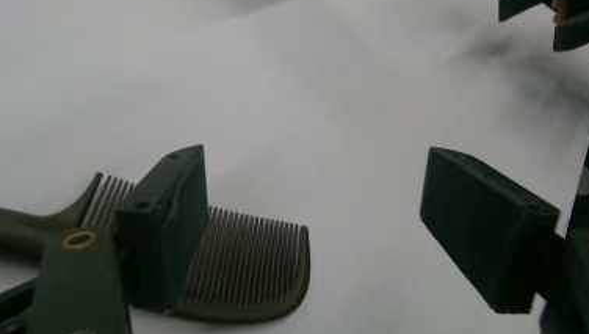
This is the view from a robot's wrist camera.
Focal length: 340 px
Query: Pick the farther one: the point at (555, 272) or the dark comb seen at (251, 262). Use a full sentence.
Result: From the camera's viewpoint, the farther of the point at (555, 272) and the dark comb seen at (251, 262) is the dark comb seen at (251, 262).
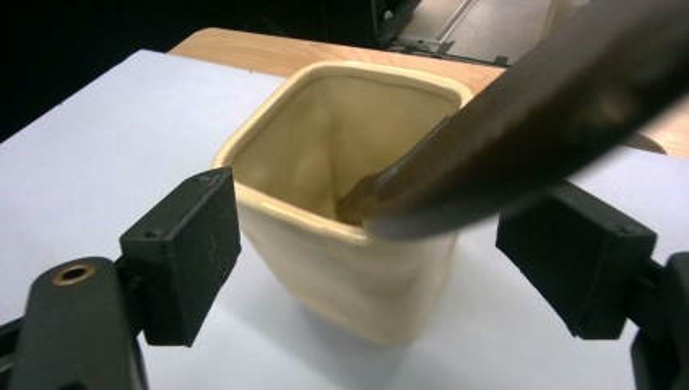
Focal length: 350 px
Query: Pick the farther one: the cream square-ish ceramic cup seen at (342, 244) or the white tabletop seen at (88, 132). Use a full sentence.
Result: From the camera's viewpoint, the farther of the cream square-ish ceramic cup seen at (342, 244) and the white tabletop seen at (88, 132) is the white tabletop.
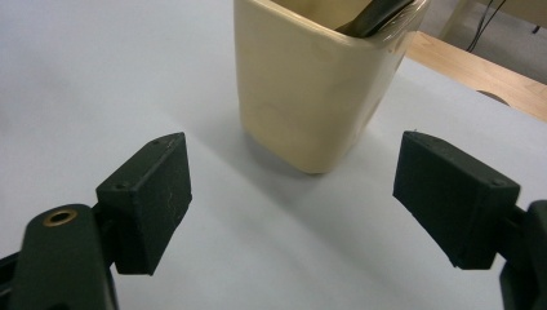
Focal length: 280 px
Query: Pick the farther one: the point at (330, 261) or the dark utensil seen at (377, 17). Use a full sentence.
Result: From the camera's viewpoint, the farther of the point at (330, 261) and the dark utensil seen at (377, 17) is the point at (330, 261).
